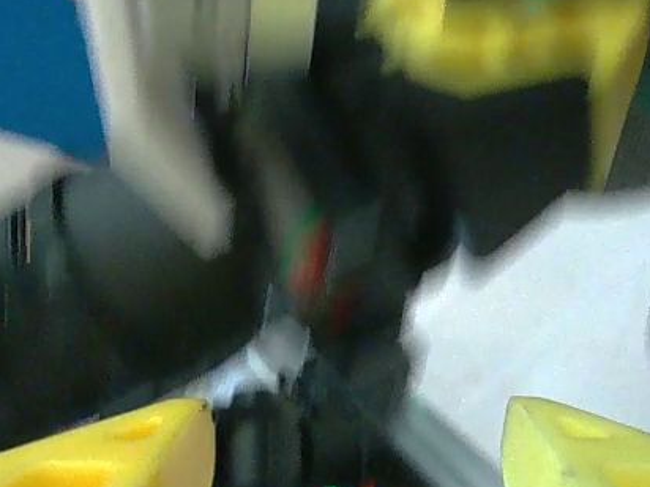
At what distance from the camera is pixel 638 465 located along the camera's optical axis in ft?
0.233

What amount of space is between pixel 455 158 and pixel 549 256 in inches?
13.11

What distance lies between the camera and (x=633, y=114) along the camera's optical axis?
0.132 m

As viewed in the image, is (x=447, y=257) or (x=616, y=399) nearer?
(x=447, y=257)

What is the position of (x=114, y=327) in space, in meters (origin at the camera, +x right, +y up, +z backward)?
(-0.042, -0.017, -0.126)

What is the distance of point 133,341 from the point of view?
0.420 feet

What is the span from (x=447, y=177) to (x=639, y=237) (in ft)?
1.001

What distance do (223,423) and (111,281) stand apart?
334mm

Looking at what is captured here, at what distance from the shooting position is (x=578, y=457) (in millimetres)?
72

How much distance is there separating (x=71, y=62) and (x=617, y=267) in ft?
1.691

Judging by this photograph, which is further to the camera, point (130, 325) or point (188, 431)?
point (130, 325)

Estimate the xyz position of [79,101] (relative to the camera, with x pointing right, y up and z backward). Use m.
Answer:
(-0.243, 0.141, -0.614)

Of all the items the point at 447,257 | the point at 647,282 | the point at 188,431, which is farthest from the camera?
the point at 647,282

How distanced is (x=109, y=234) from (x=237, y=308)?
0.029 metres

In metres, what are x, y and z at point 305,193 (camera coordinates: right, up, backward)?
(-0.003, 0.009, -0.107)

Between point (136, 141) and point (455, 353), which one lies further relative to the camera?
point (455, 353)

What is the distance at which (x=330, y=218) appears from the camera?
0.350 feet

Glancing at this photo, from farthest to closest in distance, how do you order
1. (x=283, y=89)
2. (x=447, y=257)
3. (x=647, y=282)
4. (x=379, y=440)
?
(x=379, y=440) → (x=647, y=282) → (x=447, y=257) → (x=283, y=89)

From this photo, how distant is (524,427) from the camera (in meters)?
0.084

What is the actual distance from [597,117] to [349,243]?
59mm

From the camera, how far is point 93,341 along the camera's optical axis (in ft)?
0.416

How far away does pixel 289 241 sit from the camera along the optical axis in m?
0.109

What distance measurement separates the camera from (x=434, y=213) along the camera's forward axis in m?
0.135
